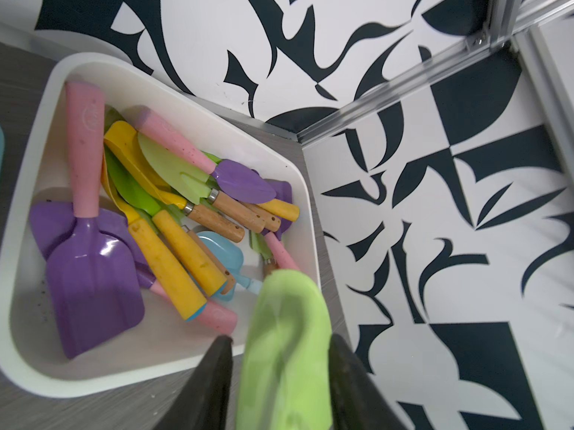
So how far is the spot at pixel x=242, y=157 from the storage box at x=3, y=272?
A) 10.2 cm B) 14.3 cm C) 28.2 cm D) 20.0 cm
C)

So how far is the spot at pixel x=530, y=187 from the spot at pixel x=75, y=306?
A) 67.0 cm B) 133.5 cm C) 33.6 cm
A)

So how far is the spot at pixel x=567, y=58 from the spot at pixel x=353, y=165?
A) 19.0 cm B) 38.6 cm
B)

So how far is the spot at pixel x=126, y=421 from the spot at pixel x=179, y=32?
A) 39.6 cm B) 63.4 cm
A)

Give the depth of the spot at pixel x=126, y=421 relative to the camera.
A) 8.4 cm B) 13.6 cm C) 22.1 cm D) 35.7 cm
C)

